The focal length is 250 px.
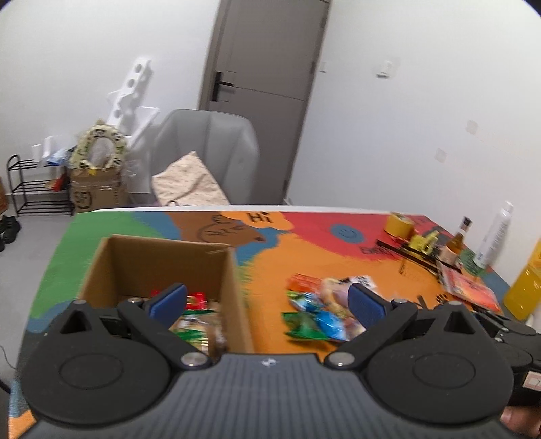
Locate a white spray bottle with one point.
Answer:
(495, 236)

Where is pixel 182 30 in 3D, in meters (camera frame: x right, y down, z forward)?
(-0.616, -1.400, 1.317)

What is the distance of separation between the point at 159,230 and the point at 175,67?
1.592 meters

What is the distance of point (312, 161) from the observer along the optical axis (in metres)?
1.882

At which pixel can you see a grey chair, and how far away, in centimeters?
(210, 152), 107.2 centimeters

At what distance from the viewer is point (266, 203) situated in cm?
231.7

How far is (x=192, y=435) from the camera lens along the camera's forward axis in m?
0.034

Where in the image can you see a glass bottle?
(456, 243)

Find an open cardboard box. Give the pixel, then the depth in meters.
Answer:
(162, 257), 0.280 meters

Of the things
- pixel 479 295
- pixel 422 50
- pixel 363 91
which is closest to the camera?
pixel 479 295

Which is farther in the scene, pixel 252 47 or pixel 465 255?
pixel 252 47

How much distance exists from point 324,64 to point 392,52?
2.460 ft

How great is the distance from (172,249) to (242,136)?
34.36 inches

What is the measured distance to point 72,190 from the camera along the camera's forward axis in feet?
4.474

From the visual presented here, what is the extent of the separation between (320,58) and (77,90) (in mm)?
1924

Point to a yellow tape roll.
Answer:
(401,225)

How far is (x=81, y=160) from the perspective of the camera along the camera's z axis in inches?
50.51

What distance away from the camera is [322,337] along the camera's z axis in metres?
0.288

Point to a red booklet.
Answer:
(473, 290)

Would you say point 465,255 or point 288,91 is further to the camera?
point 288,91

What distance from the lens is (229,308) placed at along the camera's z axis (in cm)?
25.7

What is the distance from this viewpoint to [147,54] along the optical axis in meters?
1.328

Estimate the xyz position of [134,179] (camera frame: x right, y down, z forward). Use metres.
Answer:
(-1.013, -0.357, 1.700)
